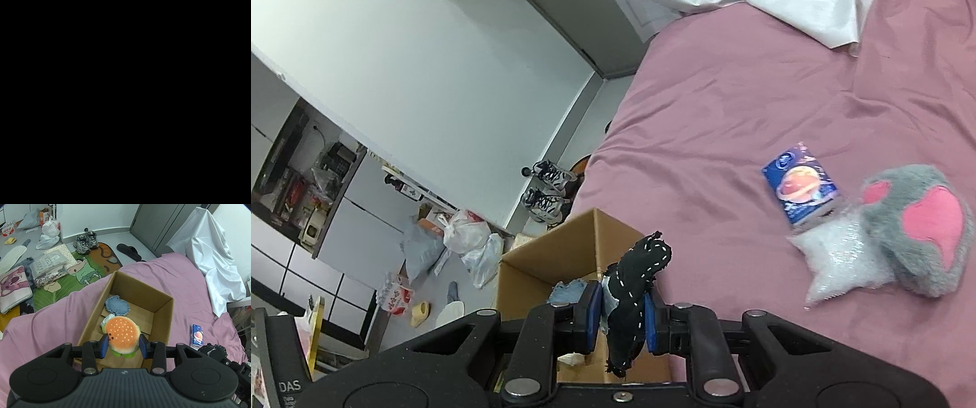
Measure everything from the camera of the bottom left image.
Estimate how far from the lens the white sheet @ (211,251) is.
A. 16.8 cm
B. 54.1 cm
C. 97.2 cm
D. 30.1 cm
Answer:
B
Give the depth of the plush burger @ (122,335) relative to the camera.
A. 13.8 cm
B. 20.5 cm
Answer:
A
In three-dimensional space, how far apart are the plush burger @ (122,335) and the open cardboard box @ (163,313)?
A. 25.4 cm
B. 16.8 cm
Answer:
B
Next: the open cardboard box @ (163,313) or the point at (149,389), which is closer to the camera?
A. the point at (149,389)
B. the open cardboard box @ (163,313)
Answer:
A
